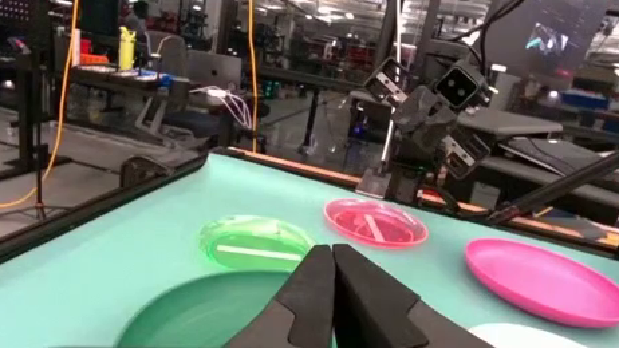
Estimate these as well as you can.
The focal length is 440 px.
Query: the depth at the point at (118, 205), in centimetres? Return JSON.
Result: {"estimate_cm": 55.2}
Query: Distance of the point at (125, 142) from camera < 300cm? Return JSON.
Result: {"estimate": false}
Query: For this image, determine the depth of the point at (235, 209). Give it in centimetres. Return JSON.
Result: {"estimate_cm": 61.7}
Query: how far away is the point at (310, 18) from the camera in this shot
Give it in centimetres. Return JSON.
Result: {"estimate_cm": 348.6}
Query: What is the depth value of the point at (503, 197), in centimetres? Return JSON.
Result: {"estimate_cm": 102.6}
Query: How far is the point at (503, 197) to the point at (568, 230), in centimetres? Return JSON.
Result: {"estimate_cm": 25.0}
